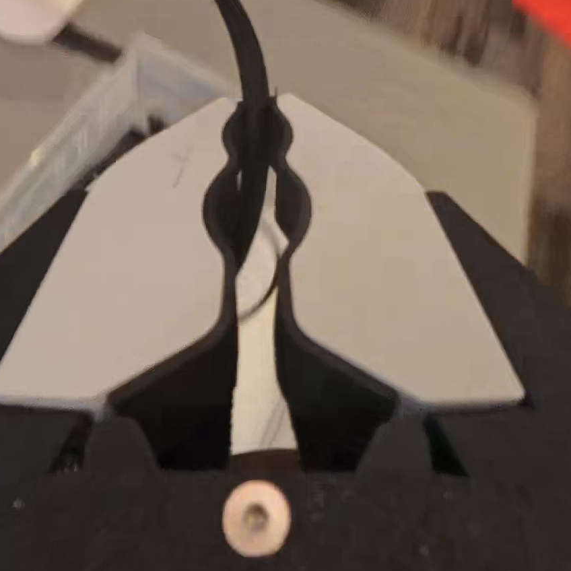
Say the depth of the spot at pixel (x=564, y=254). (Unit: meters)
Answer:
~1.40 m
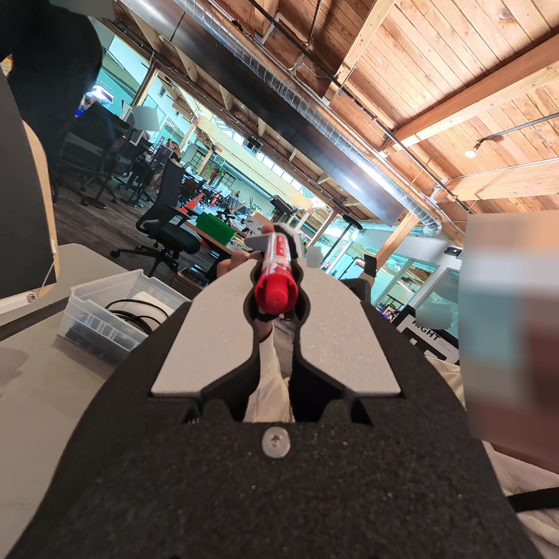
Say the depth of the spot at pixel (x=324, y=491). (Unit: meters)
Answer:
~0.04 m
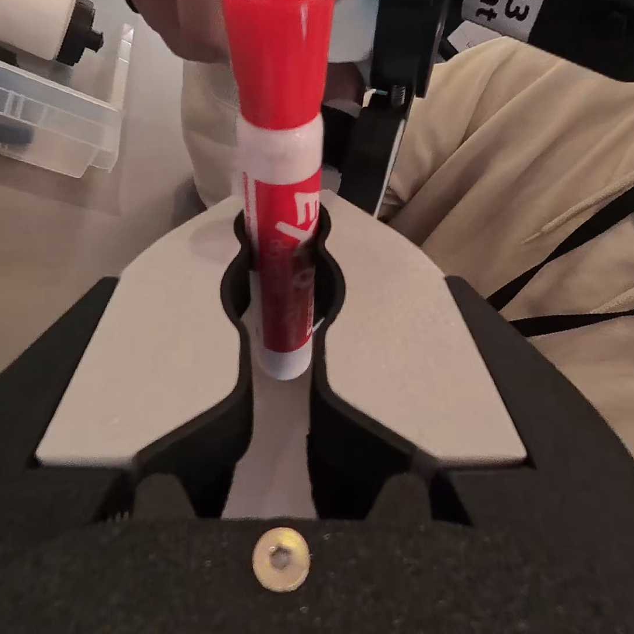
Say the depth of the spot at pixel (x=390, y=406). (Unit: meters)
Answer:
~0.07 m
